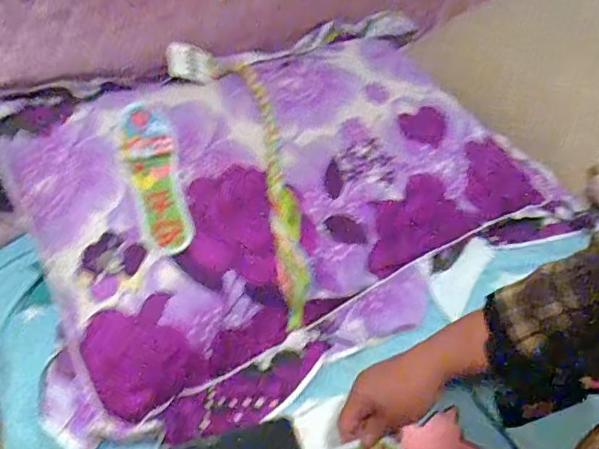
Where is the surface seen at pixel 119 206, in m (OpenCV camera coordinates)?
(-0.212, -0.022, 0.609)

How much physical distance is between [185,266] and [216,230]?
5.6 cm

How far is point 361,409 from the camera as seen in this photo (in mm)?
476

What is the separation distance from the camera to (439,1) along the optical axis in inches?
36.88

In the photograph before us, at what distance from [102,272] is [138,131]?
18.7 cm

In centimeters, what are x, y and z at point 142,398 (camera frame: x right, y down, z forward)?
(-16.5, 18.3, 53.6)

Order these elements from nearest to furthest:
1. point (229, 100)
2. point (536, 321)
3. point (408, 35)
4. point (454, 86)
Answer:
point (536, 321), point (229, 100), point (408, 35), point (454, 86)

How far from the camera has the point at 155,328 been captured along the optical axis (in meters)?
0.556

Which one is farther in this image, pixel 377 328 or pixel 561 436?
pixel 377 328

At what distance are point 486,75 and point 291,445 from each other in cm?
87.3

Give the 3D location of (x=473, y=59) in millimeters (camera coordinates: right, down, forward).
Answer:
(358, -338, 1074)

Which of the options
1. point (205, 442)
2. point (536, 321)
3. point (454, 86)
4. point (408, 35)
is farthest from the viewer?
point (454, 86)

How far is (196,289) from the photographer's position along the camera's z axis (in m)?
0.578

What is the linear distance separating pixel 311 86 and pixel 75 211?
380 mm

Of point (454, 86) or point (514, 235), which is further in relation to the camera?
point (454, 86)

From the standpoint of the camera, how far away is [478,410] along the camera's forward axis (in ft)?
1.737

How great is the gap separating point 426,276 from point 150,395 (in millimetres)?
385

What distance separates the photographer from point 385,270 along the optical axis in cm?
68.1

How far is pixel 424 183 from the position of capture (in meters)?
0.723

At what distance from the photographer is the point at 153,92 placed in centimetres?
69.9

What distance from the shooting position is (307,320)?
2.099 ft

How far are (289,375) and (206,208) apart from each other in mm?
220

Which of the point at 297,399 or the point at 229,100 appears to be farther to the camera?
the point at 229,100
